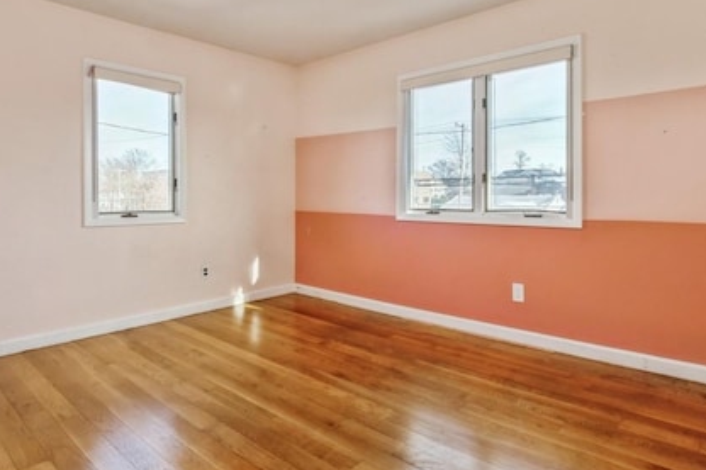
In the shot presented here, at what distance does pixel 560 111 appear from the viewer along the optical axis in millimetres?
3171

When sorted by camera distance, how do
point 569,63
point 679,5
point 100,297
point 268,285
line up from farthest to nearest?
point 268,285 → point 100,297 → point 569,63 → point 679,5

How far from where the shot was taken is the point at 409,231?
416 centimetres

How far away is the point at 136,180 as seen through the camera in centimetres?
396

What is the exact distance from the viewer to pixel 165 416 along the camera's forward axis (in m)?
2.44

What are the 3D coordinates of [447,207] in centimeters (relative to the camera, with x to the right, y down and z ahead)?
(82, -25, 392)

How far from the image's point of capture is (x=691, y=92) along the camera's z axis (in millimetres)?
2618

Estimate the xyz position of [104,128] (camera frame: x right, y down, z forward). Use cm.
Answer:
(-202, -88, 371)

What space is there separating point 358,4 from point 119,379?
3.05 meters

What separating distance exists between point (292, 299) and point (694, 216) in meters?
3.56

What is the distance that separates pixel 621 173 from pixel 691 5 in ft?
3.47

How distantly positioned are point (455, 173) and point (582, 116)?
1.10 meters

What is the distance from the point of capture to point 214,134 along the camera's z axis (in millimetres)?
4413

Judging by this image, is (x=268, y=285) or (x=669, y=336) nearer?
(x=669, y=336)

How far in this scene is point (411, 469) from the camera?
6.44 feet

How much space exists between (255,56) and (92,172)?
200cm

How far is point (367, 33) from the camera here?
13.1 feet

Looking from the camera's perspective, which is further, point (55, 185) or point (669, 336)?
point (55, 185)

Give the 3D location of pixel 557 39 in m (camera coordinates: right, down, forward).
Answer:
(1.45, -1.39, 3.10)

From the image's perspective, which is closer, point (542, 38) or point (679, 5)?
point (679, 5)

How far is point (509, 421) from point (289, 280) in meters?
3.27

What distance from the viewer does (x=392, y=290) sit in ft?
14.2

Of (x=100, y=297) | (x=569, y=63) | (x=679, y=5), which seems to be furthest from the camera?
(x=100, y=297)
